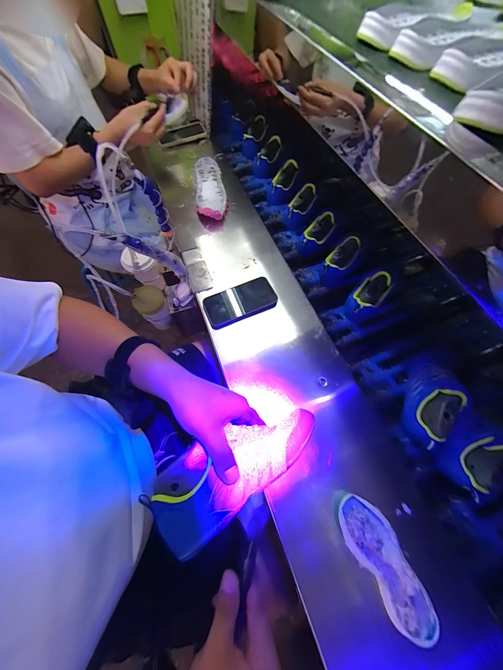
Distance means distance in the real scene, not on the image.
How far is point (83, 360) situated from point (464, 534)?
685 mm

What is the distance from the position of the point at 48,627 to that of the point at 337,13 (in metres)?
1.537

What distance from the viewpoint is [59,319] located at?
1.022 feet

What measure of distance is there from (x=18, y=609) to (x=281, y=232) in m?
0.772

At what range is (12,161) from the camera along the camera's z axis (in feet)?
1.720

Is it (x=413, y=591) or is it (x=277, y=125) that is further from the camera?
(x=277, y=125)

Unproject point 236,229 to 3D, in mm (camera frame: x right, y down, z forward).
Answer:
(-43, -300, 657)

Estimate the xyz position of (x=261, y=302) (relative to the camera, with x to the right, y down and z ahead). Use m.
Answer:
(0.023, -0.078, 0.541)

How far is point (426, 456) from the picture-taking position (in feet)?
1.536

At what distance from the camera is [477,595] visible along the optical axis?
1.345ft

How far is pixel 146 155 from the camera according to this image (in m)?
0.891

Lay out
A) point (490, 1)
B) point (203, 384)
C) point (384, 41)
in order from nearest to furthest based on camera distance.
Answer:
point (203, 384)
point (384, 41)
point (490, 1)

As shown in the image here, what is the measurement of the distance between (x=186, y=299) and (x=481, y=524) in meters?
0.720

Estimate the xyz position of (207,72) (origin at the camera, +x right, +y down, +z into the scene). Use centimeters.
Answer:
(-14.2, -85.8, 73.7)

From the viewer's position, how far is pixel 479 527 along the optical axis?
1.397 feet

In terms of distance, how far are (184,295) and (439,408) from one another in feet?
1.892

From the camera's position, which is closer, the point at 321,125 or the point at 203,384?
the point at 203,384

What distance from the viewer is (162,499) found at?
0.812 feet

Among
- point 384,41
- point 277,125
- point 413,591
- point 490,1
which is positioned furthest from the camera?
point 277,125

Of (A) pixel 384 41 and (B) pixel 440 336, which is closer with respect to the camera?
(A) pixel 384 41

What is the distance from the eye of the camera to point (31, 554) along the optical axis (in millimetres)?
206

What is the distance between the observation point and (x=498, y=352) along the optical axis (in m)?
0.575

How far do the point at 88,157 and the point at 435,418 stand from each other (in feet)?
3.142
